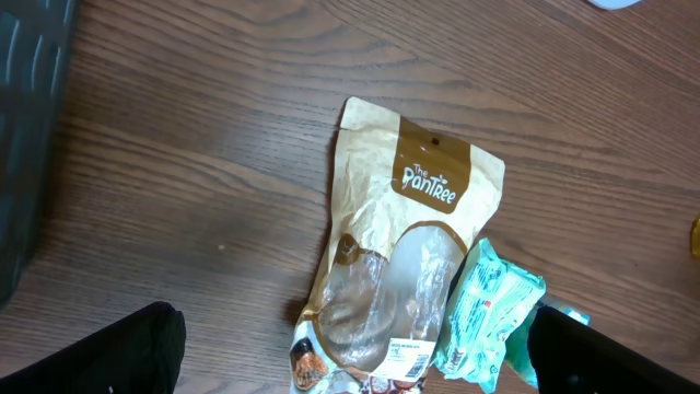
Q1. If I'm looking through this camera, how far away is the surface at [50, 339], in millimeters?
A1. Around 231 mm

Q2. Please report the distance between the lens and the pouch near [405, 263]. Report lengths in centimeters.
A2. Around 26.8 cm

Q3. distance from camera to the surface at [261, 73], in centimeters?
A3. Around 24.8 cm

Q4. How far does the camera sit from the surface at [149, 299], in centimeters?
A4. Around 24.5 cm

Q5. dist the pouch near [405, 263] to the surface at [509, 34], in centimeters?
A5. Around 21.4 cm

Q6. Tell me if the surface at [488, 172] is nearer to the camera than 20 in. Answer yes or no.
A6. Yes

